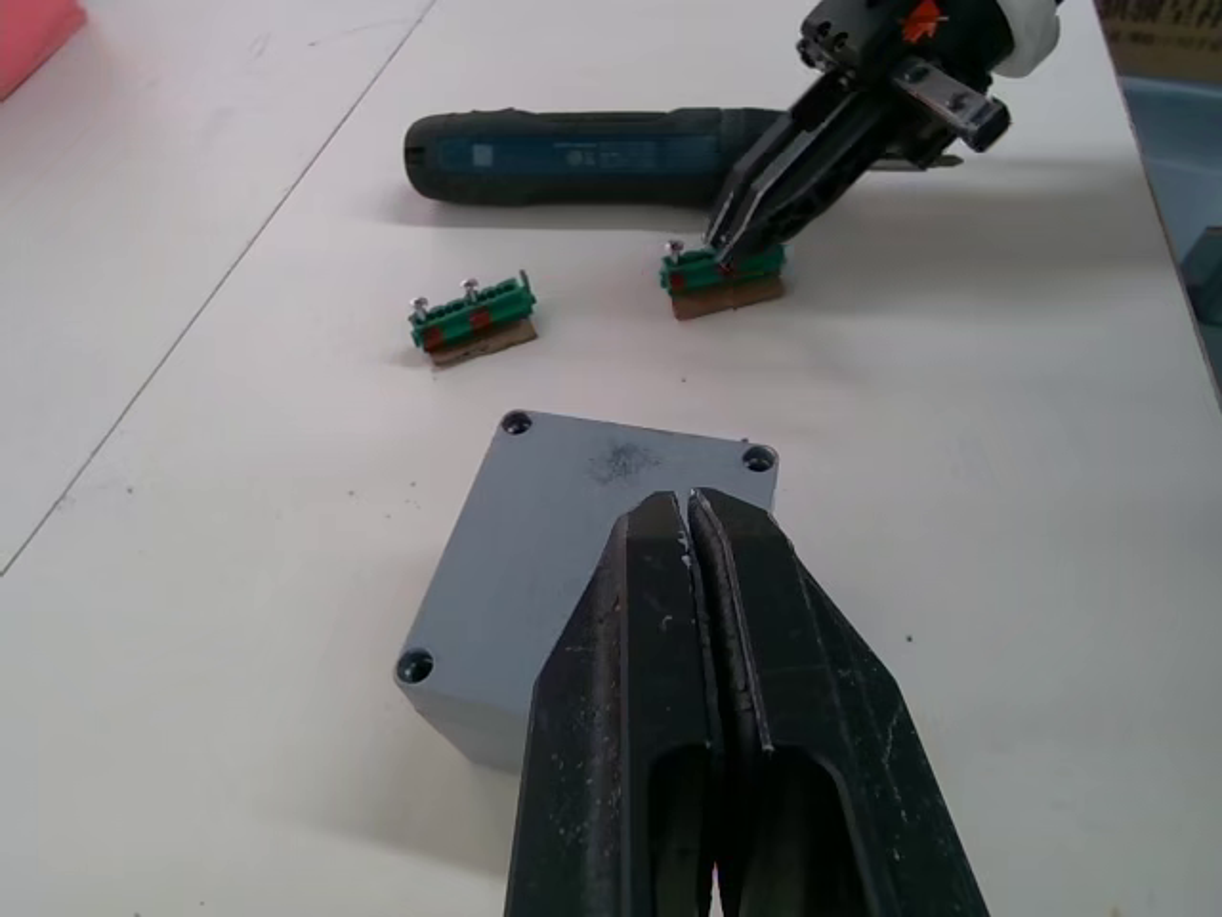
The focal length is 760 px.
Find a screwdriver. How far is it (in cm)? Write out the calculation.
Pixel: (510, 157)
Edge pixels: (592, 114), (592, 202)
Apparent size = 202 − 114 = 88 px
Real size ≈ 3.5 cm
Distance = focal length × real size ÷ apparent size = 760 × 3.5 ÷ 88 = 30.2 cm
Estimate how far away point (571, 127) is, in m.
0.31
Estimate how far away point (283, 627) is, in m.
0.23
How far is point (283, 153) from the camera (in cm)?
39.0
